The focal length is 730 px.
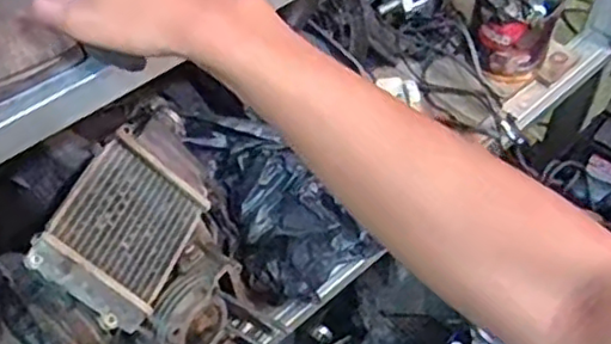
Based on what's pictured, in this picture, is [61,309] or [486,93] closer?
[61,309]

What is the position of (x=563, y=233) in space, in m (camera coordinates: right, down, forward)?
(0.124, 0.029, 0.353)

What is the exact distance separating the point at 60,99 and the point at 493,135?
2.858 ft

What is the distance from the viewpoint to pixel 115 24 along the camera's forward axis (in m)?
0.405

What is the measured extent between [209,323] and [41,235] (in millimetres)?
212

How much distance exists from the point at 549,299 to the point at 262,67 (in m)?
0.185

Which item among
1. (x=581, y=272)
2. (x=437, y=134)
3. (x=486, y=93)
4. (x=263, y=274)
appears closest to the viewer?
(x=581, y=272)

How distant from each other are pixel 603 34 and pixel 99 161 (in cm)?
100.2

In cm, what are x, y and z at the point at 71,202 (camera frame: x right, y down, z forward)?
(-24.0, 3.0, 75.3)

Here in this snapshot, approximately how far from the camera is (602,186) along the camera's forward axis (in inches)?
43.33

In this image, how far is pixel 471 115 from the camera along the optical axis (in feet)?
4.078

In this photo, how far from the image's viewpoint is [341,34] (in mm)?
1175

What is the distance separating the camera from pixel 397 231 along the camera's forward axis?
1.262ft

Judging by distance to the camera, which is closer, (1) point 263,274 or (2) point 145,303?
(2) point 145,303

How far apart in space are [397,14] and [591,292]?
38.09 inches

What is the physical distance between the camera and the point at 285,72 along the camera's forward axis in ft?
1.268

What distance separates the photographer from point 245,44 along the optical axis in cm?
39.0

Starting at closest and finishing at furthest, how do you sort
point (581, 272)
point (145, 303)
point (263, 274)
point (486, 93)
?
point (581, 272), point (145, 303), point (263, 274), point (486, 93)

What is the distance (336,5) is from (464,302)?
84.7 centimetres

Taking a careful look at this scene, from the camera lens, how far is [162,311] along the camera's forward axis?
2.560ft

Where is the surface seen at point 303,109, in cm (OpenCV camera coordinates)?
(-0.1, -3.4, 38.9)

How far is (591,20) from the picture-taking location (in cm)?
134.5

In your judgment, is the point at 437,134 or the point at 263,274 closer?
the point at 437,134
